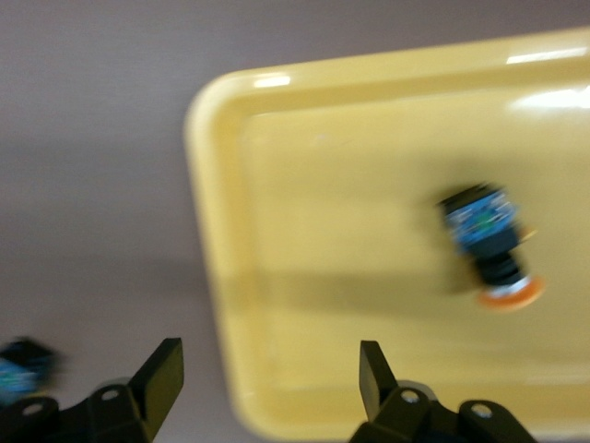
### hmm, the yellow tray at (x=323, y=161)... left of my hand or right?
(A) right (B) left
A

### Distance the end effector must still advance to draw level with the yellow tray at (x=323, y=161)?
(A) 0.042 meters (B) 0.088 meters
B

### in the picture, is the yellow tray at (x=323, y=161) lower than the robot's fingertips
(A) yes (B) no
B

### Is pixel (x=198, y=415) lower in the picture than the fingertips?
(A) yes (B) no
A

